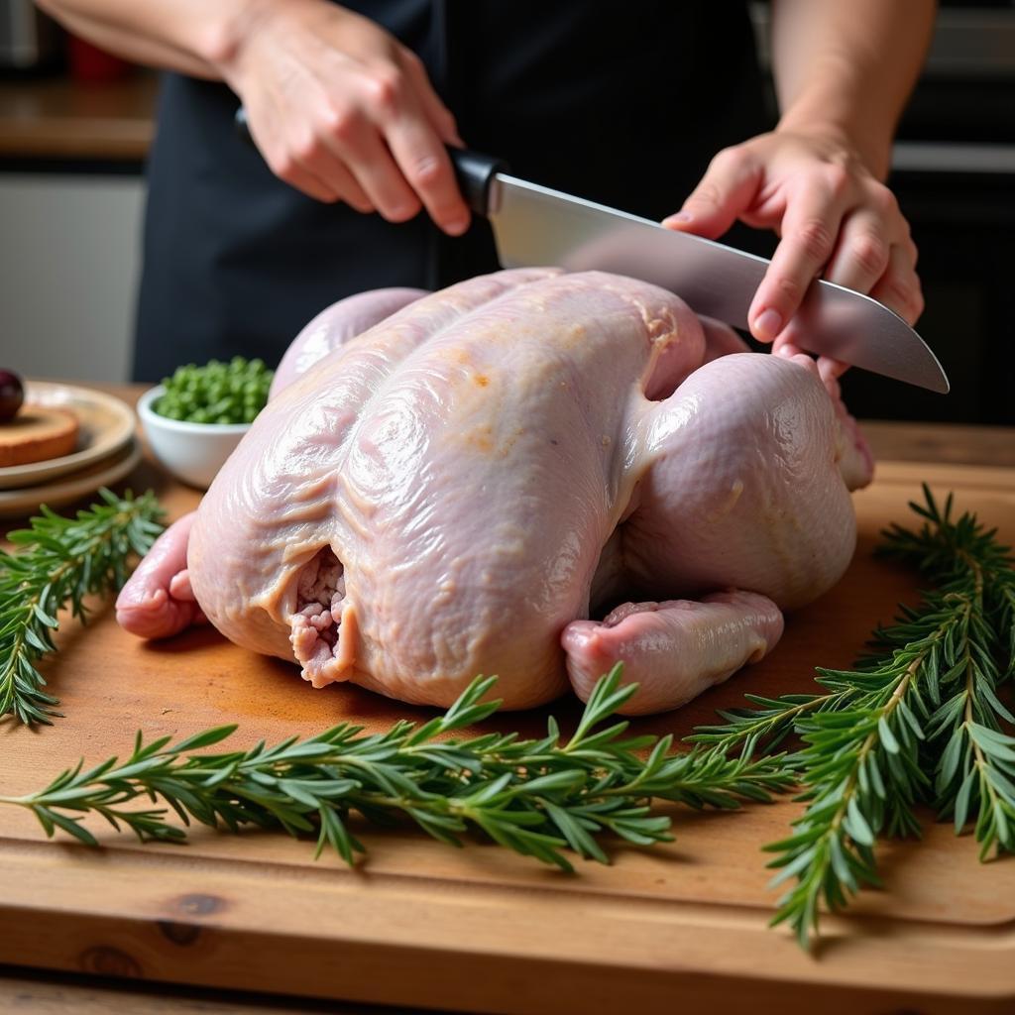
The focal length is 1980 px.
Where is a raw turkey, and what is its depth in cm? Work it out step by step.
Location: (517, 498)
Opposite edges: (158, 543), (868, 462)
Apparent span = sqrt((868 - 158)^2 + (543 - 462)^2) = 715 px
Actual span: about 30.6 cm
Depth = focal length * actual span / apparent span = 1980 * 30.6 / 715 = 84.7 cm
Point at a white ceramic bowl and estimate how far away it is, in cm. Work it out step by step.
Location: (187, 441)
Opposite edges: (137, 413), (223, 462)
Apparent span = sqrt((223 - 137)^2 + (462 - 413)^2) = 99 px
Actual span: about 5.3 cm
Depth = focal length * actual span / apparent span = 1980 * 5.3 / 99 = 106.0 cm
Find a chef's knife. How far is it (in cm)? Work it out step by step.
Location: (677, 269)
Opposite edges: (241, 107), (946, 381)
Apparent span = sqrt((946 - 241)^2 + (381 - 107)^2) = 756 px
Actual span: about 37.2 cm
Depth = focal length * actual span / apparent span = 1980 * 37.2 / 756 = 97.4 cm
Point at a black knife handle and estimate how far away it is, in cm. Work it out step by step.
Location: (460, 161)
Opposite edges: (233, 122), (493, 180)
Apparent span = sqrt((493 - 233)^2 + (180 - 122)^2) = 266 px
Actual span: about 13.9 cm
Depth = focal length * actual span / apparent span = 1980 * 13.9 / 266 = 103.5 cm
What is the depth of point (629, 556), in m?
0.885
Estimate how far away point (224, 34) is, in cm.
109.2
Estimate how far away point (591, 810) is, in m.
0.763
